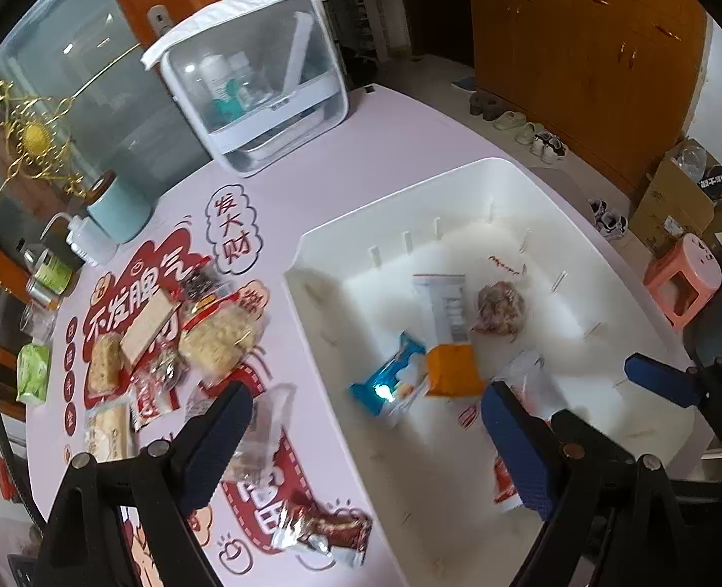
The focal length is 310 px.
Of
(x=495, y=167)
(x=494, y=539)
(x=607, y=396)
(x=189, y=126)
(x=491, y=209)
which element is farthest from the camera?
(x=189, y=126)

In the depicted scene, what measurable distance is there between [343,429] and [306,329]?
0.264ft

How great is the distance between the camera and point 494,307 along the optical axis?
10.16 inches

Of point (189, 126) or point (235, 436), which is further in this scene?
point (189, 126)

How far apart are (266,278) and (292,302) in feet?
0.488

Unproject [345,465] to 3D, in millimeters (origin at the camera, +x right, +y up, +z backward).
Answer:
(-14, -152, -246)

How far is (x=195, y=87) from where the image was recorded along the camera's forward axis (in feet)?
1.099

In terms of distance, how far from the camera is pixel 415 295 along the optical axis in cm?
31.0

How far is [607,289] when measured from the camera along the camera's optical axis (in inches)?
7.81

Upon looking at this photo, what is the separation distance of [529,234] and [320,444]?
0.953 ft

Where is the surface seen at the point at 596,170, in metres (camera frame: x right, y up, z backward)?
(1.290, 0.687, -1.241)

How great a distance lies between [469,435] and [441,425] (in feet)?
0.085

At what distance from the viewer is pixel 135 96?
400 mm

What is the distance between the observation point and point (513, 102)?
1498 mm

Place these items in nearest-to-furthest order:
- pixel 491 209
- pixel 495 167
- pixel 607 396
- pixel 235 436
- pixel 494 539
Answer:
pixel 235 436 < pixel 494 539 < pixel 607 396 < pixel 495 167 < pixel 491 209

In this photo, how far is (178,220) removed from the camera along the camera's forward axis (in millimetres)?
487

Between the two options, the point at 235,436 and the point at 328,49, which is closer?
the point at 235,436

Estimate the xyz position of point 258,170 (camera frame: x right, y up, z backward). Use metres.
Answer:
(-0.177, 0.213, -0.487)

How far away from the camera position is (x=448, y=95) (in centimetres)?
183.1

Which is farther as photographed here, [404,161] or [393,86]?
[393,86]

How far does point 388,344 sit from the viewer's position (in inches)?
11.48

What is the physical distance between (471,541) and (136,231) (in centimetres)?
71.7

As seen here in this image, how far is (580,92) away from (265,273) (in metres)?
1.708
